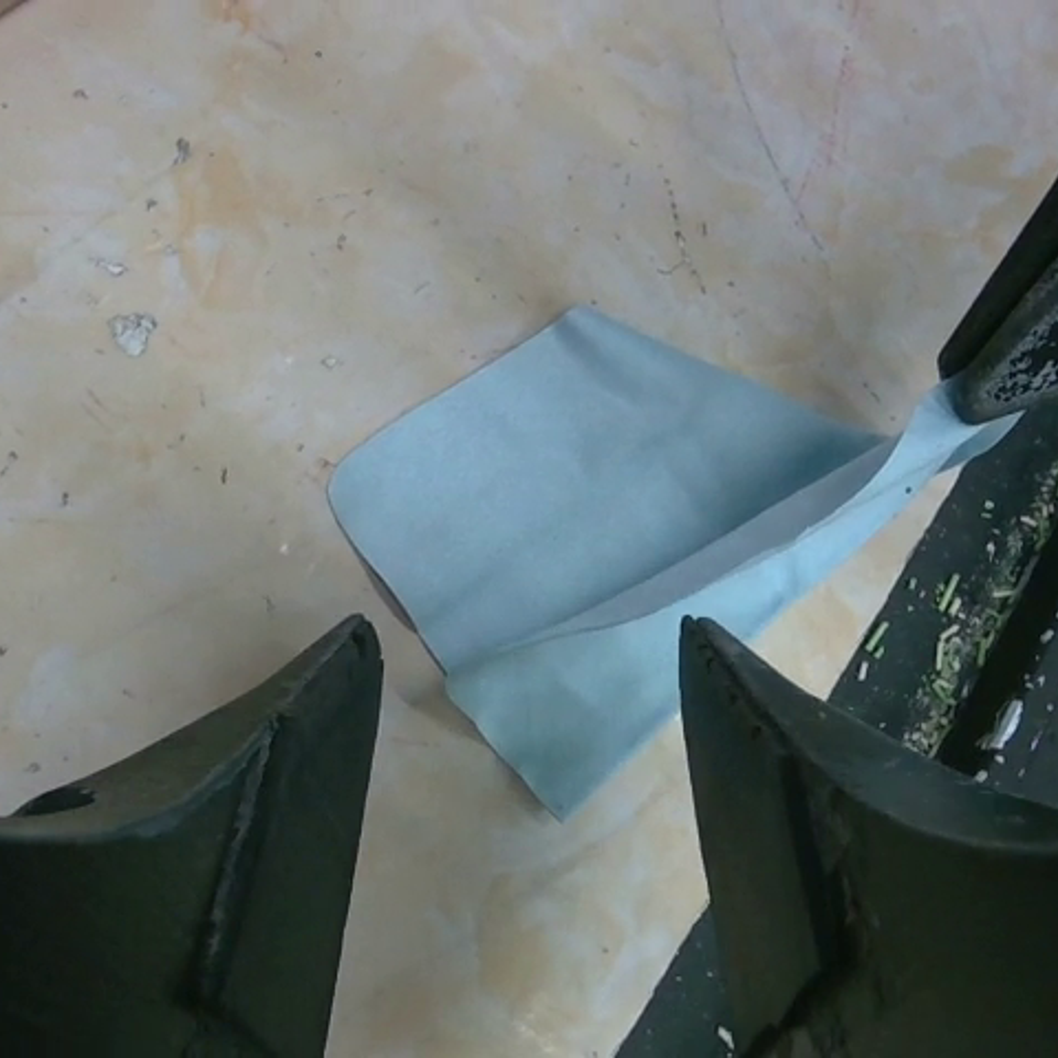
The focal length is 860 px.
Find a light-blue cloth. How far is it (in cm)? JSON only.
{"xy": [605, 486], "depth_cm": 19.3}
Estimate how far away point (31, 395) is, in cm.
16.2
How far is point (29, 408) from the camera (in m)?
0.161
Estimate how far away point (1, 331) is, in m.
0.163
